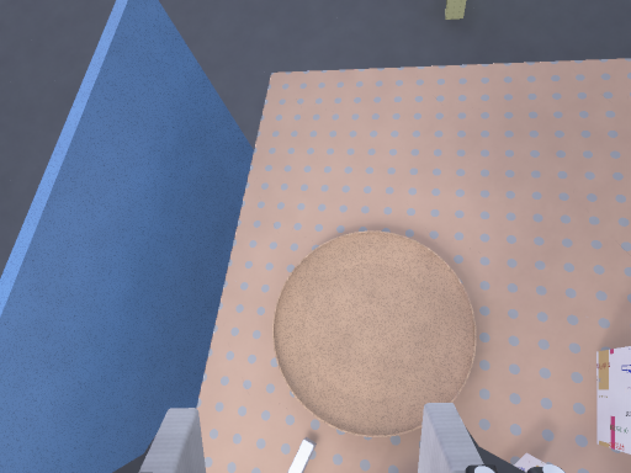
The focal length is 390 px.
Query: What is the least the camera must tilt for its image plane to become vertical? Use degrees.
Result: 66
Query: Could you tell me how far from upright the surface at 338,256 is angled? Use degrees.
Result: 68
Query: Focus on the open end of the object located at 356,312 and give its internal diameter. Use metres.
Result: 0.248
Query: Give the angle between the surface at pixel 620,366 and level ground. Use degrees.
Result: 90
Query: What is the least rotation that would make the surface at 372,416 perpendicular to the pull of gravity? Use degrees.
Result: 22
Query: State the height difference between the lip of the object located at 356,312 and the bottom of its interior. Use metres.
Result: 0.022
